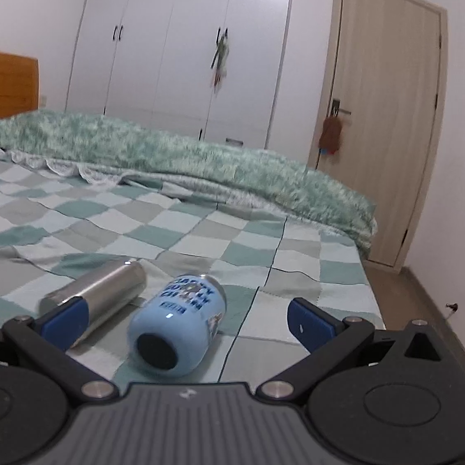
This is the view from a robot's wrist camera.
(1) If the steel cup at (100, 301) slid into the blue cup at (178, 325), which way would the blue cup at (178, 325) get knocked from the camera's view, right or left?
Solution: right
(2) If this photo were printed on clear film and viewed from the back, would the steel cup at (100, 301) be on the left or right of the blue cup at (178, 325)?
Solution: right
